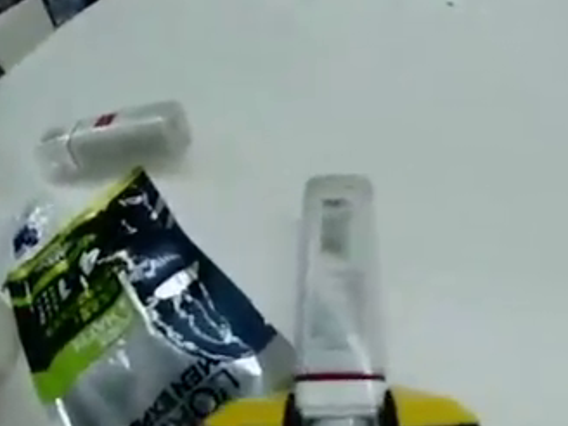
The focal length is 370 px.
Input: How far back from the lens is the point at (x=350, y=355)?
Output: approximately 4.1 inches
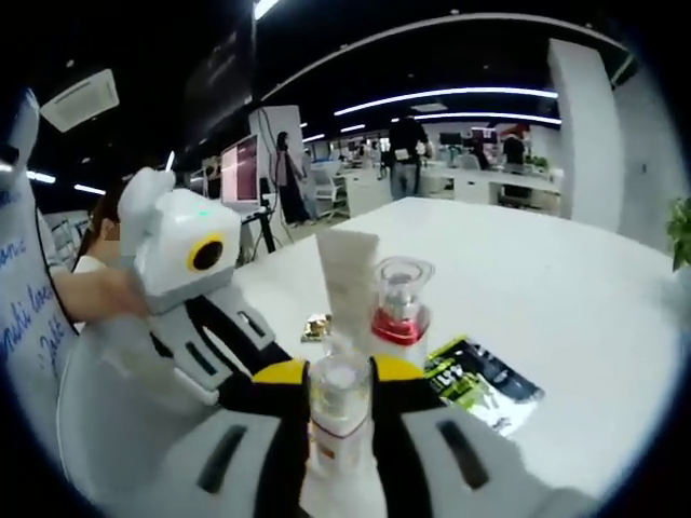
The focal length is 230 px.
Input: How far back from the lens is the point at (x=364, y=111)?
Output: approximately 171.3 inches
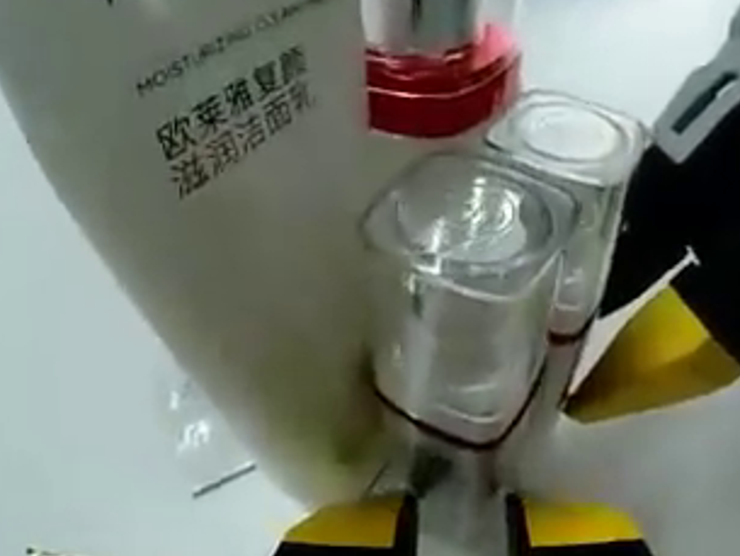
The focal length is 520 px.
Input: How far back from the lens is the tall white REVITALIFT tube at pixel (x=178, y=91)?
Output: approximately 1.9 inches
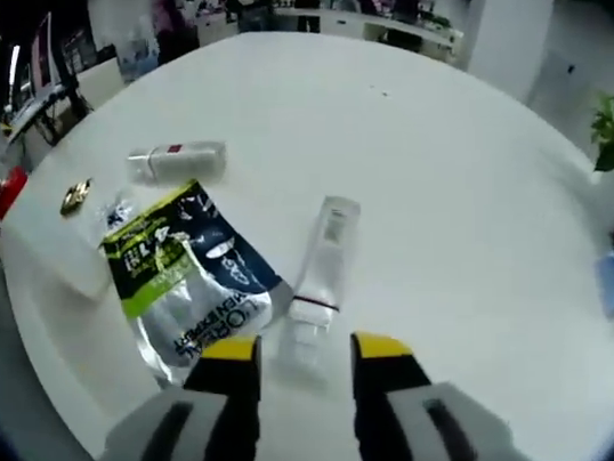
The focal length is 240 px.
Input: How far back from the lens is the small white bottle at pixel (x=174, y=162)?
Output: approximately 8.1 inches
